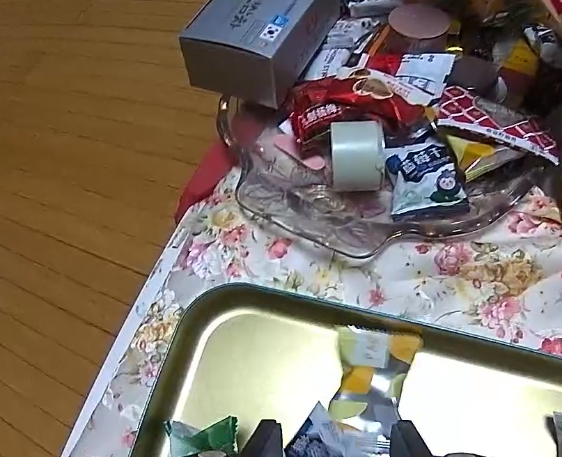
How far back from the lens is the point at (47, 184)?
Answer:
The camera is 841 millimeters from the point at (47, 184).
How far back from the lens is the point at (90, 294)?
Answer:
The camera is 719 millimeters from the point at (90, 294).
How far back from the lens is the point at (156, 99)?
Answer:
The camera is 888 millimeters from the point at (156, 99).
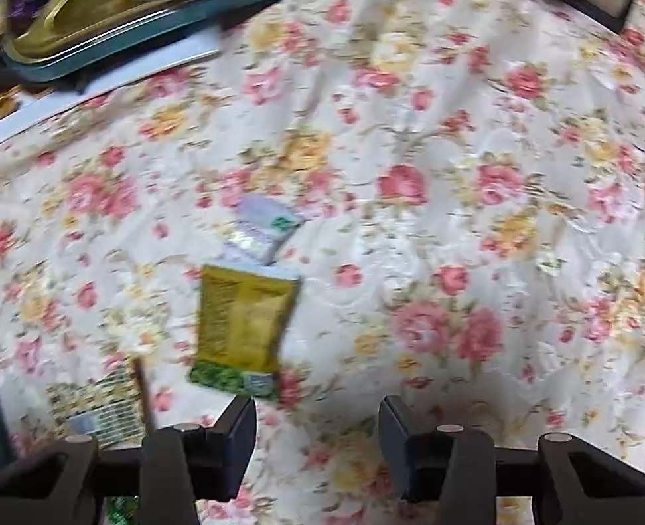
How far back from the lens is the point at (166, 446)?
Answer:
The camera is 84 millimeters from the point at (166, 446).
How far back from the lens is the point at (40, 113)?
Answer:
The camera is 287 millimeters from the point at (40, 113).
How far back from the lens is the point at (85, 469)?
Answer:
The camera is 72 millimeters from the point at (85, 469).
